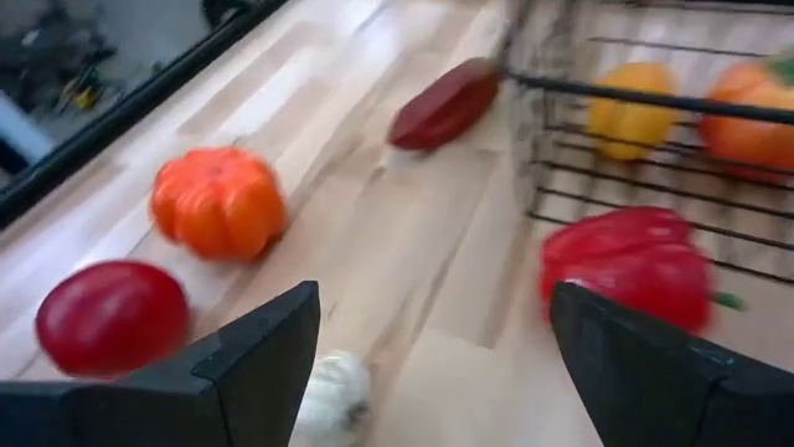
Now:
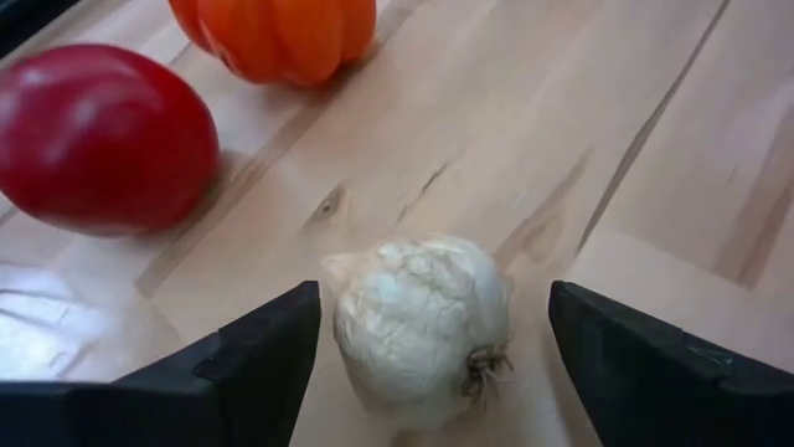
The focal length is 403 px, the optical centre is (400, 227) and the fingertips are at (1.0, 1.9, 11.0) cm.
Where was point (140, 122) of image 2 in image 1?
[142, 305]
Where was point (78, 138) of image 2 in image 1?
[106, 323]
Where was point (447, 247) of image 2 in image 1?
[334, 357]
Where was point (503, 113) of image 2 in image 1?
[369, 264]
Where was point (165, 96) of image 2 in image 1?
[156, 285]
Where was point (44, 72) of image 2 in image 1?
[84, 285]
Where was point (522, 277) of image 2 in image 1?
[385, 362]
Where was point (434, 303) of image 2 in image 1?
[328, 387]
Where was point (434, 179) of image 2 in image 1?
[333, 310]
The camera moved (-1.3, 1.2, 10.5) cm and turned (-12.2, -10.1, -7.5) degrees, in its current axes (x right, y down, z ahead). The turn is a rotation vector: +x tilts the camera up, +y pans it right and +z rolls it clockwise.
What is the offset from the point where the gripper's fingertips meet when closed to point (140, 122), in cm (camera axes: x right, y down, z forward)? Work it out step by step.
Same point in image 1: (142, 305)
Lens distortion: small
With the camera's turn undone = (142, 305) rotated by (12.2, 10.1, 7.5) degrees = (233, 189)
Parallax in x = 233 - 140 = 93 px
Pixels from centre = 233 - 400 = -167 px
Depth = (focal length · move right - pixels from centre · move ahead) / parallax = (403 · (-1.3) - (-167) · 10.5) / 93 = (-523.9 - (-1753.5)) / 93 = 1229.6 / 93 = 13.2 cm
Right of the camera = (x - centre x) · depth / focal length = (140 - 400) · 13.2 / 403 = -8.5 cm
Down from the camera = (y - centre y) · depth / focal length = (122 - 227) · 13.2 / 403 = -3.4 cm
Offset = (right, down, depth) - fingertips = (-8.5, -3.4, 13.2) - (1.0, 1.9, 11.0) = (-9.5, -5.3, 2.2) cm
Between the fingers? no
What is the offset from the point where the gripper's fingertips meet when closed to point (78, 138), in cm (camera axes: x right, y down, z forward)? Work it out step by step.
Same point in image 1: (106, 323)
Lens distortion: small
With the camera's turn undone = (106, 323) rotated by (12.2, 10.1, 7.5) degrees = (204, 200)
Parallax in x = 204 - 78 = 126 px
Pixels from centre = 204 - 400 = -196 px
Depth = (focal length · move right - pixels from centre · move ahead) / parallax = (403 · (-1.3) - (-196) · 10.5) / 126 = (-523.9 - (-2058)) / 126 = 1534.1 / 126 = 12.2 cm
Right of the camera ≈ -9.9 cm
Down from the camera ≈ -2.7 cm
Offset = (right, down, depth) - fingertips = (-9.9, -2.7, 12.2) - (1.0, 1.9, 11.0) = (-10.9, -4.6, 1.2) cm
Between the fingers? no
